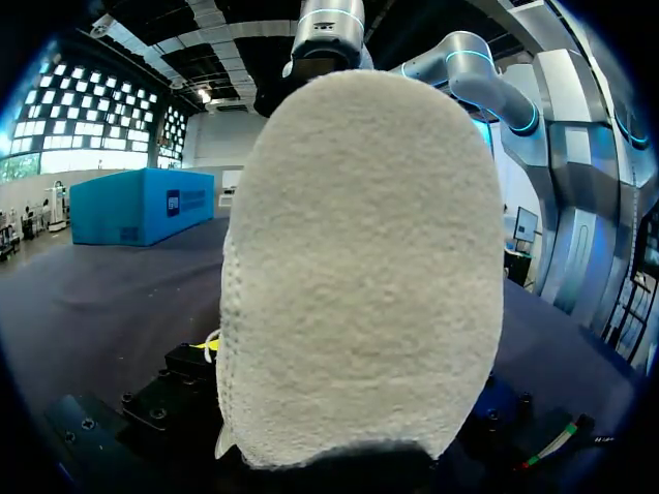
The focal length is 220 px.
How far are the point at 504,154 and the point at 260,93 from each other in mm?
3597

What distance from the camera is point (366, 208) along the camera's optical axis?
40 mm

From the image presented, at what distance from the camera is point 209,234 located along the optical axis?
1.366 feet

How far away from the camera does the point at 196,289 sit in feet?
0.621

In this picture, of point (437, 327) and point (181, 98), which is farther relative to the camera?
point (181, 98)

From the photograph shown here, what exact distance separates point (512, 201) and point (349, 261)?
341.4cm

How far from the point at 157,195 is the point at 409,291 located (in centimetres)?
44.2

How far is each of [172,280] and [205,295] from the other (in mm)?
59

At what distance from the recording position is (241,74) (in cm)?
386.1

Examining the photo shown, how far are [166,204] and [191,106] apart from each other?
786.3 cm

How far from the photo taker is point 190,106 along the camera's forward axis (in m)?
5.074

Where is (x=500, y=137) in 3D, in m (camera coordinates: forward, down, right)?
(2.296, -1.713, 2.643)

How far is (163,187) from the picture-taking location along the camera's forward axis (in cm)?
32.4

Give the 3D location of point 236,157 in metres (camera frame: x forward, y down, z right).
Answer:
(6.158, -2.886, -2.973)

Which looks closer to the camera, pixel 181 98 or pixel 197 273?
pixel 197 273

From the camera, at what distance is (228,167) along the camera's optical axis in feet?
20.127

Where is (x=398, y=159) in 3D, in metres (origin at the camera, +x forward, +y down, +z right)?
(0.039, -0.017, 0.014)

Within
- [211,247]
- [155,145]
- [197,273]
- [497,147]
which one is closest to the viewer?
[197,273]

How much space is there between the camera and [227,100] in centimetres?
519.5

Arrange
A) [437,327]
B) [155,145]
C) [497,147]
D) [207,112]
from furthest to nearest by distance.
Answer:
[207,112] → [155,145] → [497,147] → [437,327]

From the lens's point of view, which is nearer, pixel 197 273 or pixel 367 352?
pixel 367 352

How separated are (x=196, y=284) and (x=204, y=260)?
79 millimetres

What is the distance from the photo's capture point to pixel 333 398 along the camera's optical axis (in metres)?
0.036
